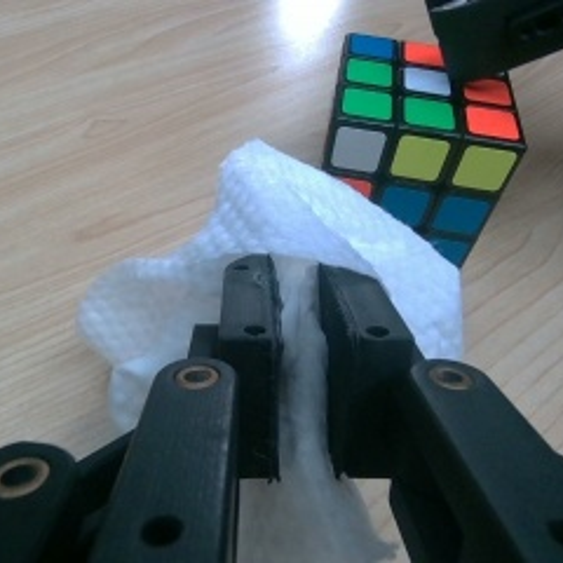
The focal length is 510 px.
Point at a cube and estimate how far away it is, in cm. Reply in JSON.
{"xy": [423, 151], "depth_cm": 14.8}
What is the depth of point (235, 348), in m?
0.076
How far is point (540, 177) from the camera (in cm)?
22.5
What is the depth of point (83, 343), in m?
0.160
